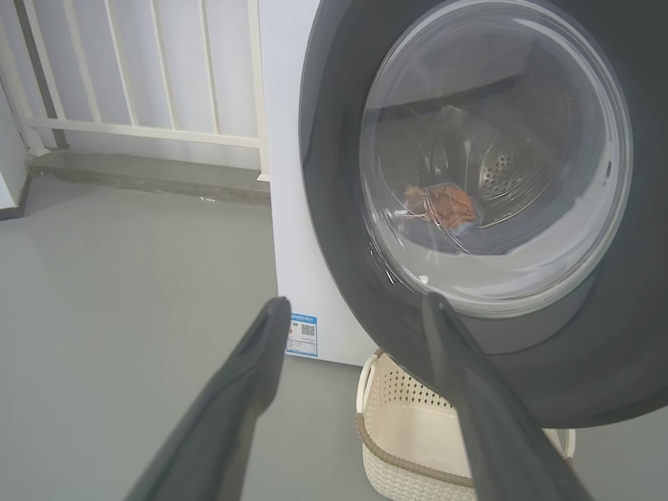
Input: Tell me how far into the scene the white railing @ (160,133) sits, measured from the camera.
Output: roughly 57.0 inches
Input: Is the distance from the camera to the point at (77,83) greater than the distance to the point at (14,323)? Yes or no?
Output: yes
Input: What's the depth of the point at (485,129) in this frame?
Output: roughly 19.3 inches
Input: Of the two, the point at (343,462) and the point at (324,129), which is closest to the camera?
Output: the point at (324,129)
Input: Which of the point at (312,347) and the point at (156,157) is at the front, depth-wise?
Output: the point at (312,347)
